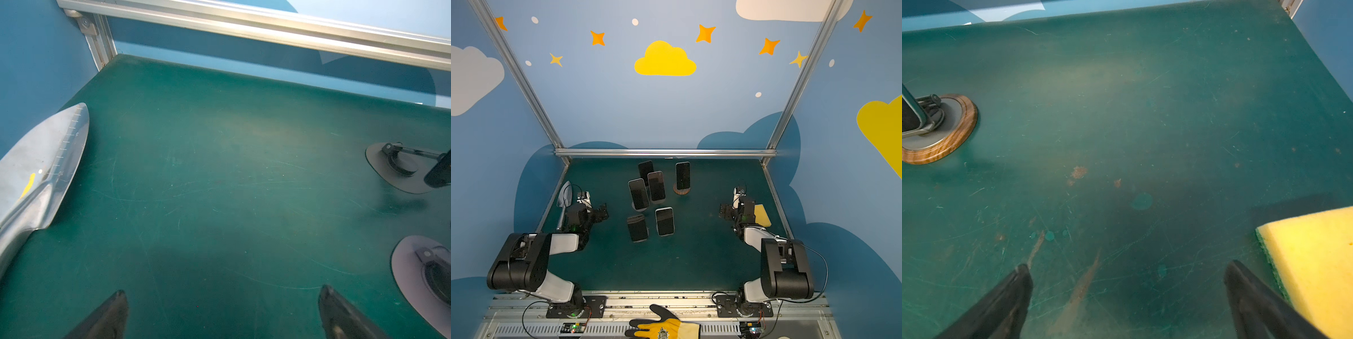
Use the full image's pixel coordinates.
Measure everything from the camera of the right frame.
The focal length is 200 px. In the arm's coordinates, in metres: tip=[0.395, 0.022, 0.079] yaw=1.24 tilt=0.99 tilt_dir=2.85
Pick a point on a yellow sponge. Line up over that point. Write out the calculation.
Yellow sponge: at (1334, 266)
Going straight down, the gripper lands at: (1127, 278)
Offset right in the image ≈ 0.136 m
Offset up in the image ≈ 0.003 m
Image right, in the arm's axes = (cos(yaw), sin(yaw)) = (cos(1.24), sin(1.24)) = (0.325, 0.946)
Image up, in the arm's axes = (-sin(yaw), cos(yaw)) = (-0.946, 0.325)
Move = offset right * image right + offset up * image up = 0.136 * (0.325, 0.946) + 0.003 * (-0.946, 0.325) = (0.041, 0.130) m
Goal = tip + move = (0.395, 0.022) + (0.041, 0.130) = (0.436, 0.152) m
Length of the move = sqrt(0.041^2 + 0.130^2) = 0.136 m
Already lined up (within 0.02 m)? 0.136 >= 0.02, so no
